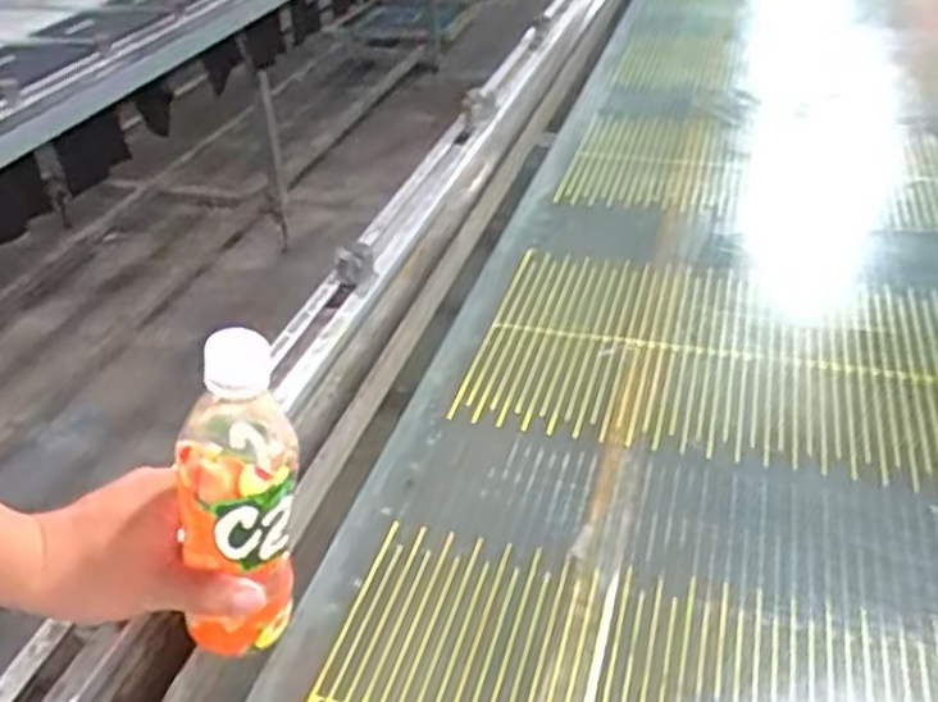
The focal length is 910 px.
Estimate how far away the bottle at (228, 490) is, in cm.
49.0
